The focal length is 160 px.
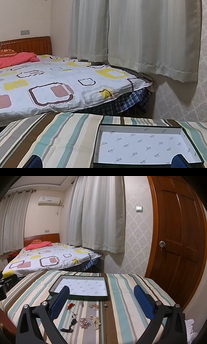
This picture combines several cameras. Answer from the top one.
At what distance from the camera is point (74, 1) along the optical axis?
1.751 m

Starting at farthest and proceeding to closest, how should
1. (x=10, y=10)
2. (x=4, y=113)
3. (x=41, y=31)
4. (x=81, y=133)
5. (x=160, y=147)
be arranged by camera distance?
(x=41, y=31) > (x=10, y=10) > (x=4, y=113) > (x=81, y=133) > (x=160, y=147)

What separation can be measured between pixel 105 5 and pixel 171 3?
716 millimetres

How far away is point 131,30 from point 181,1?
48.1 centimetres

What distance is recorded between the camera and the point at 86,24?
5.361 ft

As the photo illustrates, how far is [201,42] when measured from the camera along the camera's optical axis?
35.26 inches

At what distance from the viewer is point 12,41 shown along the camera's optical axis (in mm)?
2312

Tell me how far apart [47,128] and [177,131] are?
51.7 centimetres

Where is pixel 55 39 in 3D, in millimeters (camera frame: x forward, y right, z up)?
(2682, -869, 844)

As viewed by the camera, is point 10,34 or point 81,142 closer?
point 81,142

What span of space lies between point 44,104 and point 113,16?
991mm

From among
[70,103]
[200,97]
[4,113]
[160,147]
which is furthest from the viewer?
[200,97]

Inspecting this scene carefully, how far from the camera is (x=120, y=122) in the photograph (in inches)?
25.27

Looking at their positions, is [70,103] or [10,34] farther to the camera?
[10,34]

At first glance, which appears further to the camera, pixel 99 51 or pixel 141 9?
pixel 99 51

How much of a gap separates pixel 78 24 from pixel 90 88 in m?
1.085

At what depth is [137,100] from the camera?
108.2 cm

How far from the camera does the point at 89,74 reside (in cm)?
122.6

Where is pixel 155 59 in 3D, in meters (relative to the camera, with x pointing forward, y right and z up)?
(1.154, 0.395, 0.203)

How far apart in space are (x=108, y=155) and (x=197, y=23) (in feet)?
3.230

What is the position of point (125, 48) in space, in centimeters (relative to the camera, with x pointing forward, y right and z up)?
(132.7, 18.3, 31.0)

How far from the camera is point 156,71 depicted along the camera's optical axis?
46.37 inches

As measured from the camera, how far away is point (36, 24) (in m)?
2.585
